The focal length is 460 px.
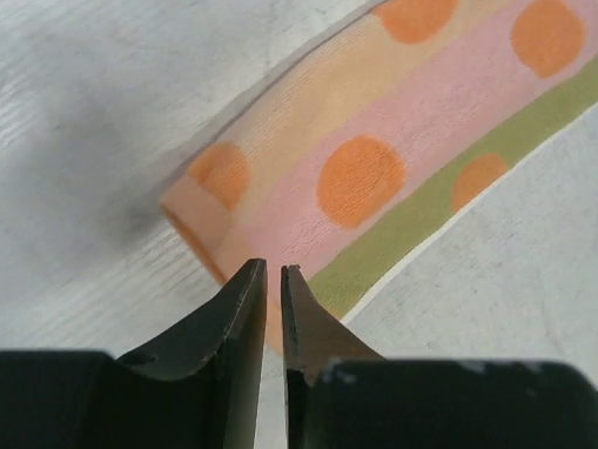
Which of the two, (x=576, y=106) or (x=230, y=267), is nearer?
(x=230, y=267)

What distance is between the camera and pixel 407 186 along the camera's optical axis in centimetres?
24.2

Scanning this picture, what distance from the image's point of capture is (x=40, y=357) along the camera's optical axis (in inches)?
1.32

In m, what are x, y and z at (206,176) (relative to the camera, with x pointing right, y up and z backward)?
(-0.040, 0.020, -0.197)

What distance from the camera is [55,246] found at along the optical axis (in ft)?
0.602

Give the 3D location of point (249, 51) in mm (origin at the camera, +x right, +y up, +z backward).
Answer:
(-21, 74, -196)

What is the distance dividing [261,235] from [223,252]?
1.9 cm

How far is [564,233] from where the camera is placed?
0.323 meters

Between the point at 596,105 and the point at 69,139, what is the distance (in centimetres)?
31.2

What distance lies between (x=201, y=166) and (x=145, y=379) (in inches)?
6.42

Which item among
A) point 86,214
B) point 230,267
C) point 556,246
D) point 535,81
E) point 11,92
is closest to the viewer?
point 11,92

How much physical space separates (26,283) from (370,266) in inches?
6.35

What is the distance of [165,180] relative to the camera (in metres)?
0.195

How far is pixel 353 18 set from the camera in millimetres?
213

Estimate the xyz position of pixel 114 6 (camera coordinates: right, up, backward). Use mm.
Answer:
(-69, 82, -170)

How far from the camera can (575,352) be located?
369mm

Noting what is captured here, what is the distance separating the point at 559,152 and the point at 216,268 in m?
0.233

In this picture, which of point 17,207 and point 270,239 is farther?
point 270,239

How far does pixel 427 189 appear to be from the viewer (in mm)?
250

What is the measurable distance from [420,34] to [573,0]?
11.3 cm

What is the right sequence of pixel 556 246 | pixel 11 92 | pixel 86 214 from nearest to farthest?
pixel 11 92, pixel 86 214, pixel 556 246

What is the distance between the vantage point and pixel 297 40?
204 millimetres

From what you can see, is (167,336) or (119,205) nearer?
(167,336)
